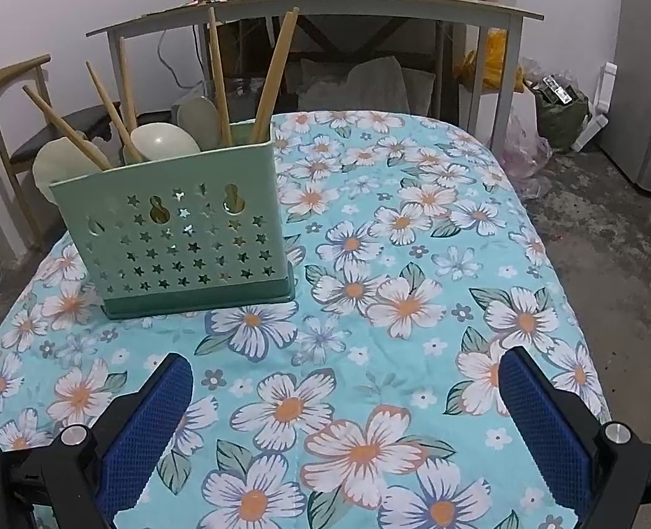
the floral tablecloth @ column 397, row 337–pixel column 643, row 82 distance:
77.1 inches
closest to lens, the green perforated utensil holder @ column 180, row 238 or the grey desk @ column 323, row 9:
The green perforated utensil holder
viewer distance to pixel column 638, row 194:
54.1 inches
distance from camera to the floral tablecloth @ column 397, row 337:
11.5 inches
